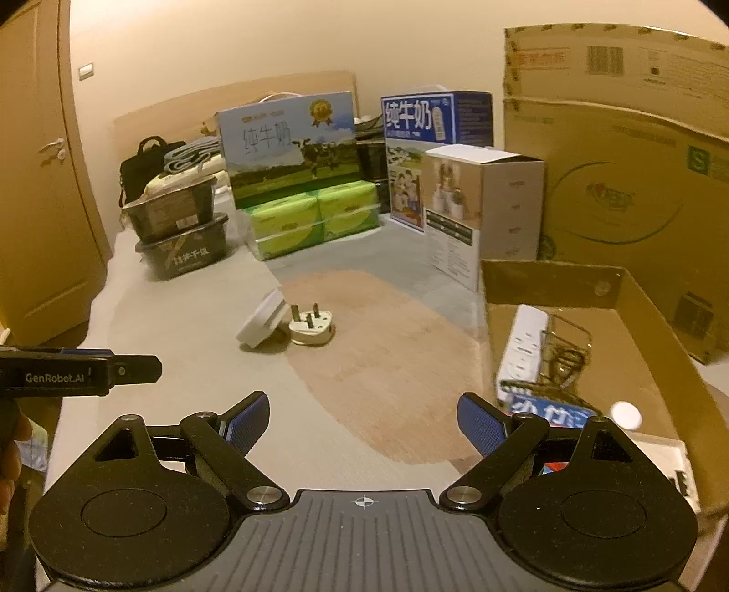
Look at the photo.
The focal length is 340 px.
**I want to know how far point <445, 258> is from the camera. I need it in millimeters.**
Around 493 mm.

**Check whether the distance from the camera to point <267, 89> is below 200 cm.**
Yep

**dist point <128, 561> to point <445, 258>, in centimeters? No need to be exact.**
The distance is about 50 cm.

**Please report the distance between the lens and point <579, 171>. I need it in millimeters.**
That's 357 mm.

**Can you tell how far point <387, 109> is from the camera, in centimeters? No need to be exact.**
Its depth is about 59 cm.

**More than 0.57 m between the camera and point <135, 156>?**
Yep

